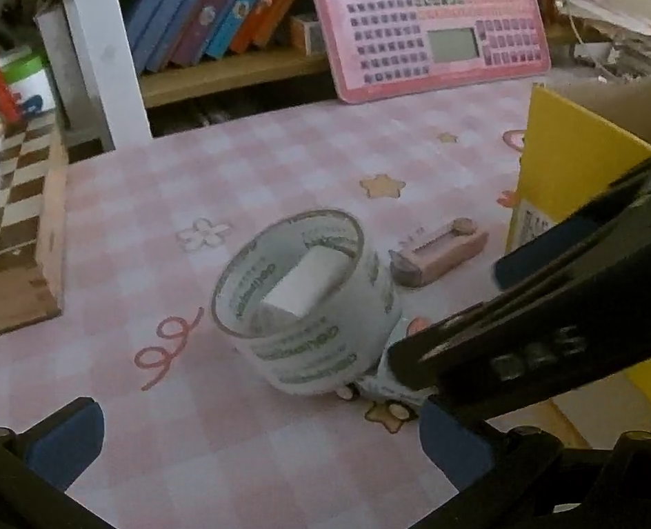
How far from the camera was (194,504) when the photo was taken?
0.206m

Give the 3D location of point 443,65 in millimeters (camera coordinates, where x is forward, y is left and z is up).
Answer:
(557, -141, 229)

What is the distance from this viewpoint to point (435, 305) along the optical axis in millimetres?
299

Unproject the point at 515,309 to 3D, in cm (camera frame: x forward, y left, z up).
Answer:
(10.3, -4.0, -0.9)

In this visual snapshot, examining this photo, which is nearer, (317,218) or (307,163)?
(317,218)

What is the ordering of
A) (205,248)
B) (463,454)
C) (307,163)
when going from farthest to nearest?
1. (307,163)
2. (205,248)
3. (463,454)

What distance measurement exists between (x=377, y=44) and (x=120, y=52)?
27.0 centimetres

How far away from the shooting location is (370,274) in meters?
0.223

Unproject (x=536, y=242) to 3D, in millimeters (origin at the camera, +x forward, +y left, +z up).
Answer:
(202, -89, 9)

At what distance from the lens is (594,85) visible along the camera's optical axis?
27.4 cm

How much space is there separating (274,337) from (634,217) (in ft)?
0.490

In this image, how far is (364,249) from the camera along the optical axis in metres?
0.222

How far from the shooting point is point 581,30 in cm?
60.9

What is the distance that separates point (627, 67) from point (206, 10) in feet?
1.947

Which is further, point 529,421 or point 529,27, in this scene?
point 529,27

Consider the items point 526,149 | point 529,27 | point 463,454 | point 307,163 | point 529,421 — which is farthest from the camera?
point 529,27

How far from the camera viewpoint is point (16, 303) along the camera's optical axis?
282mm

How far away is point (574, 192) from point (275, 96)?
1.334 feet

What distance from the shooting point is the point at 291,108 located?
53.0cm

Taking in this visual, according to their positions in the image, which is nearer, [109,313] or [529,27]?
[109,313]

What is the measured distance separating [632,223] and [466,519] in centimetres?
7.0

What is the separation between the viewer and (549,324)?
3.59 inches

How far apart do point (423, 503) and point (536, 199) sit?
178mm
